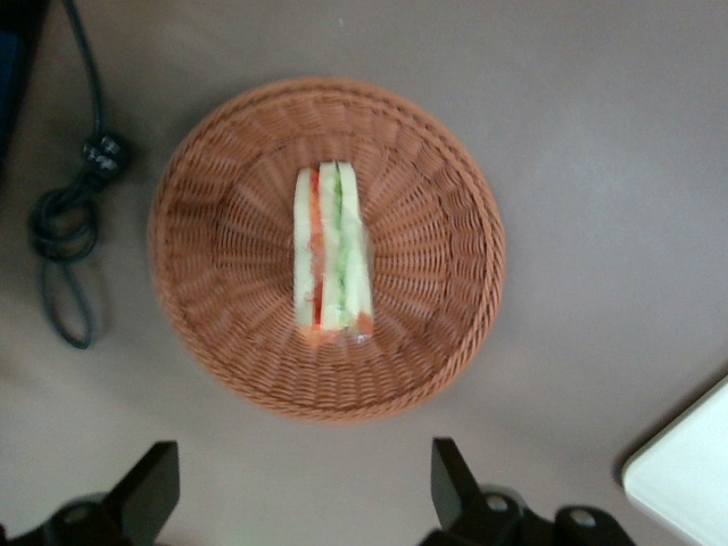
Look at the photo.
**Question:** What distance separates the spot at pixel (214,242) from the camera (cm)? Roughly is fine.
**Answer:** approx. 39 cm

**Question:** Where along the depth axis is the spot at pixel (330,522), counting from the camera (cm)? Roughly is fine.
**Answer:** approx. 50 cm

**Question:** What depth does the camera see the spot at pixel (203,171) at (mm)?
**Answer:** approx. 360 mm

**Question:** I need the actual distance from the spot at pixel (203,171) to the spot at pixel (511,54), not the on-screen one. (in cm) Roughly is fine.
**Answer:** approx. 27 cm

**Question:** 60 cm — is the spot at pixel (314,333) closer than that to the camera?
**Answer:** yes

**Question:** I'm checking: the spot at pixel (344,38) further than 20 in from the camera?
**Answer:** no

